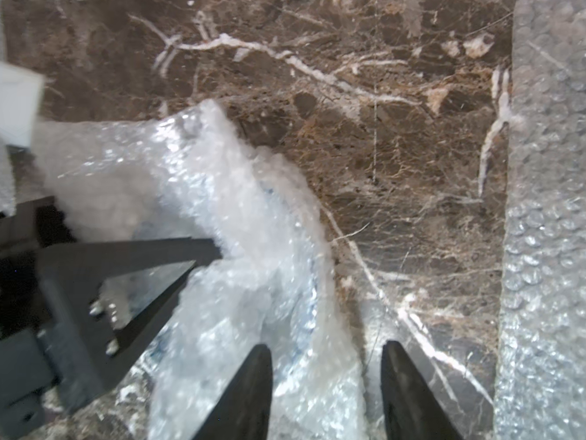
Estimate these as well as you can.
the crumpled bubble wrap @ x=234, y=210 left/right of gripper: left
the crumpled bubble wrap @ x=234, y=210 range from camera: 0.17 m
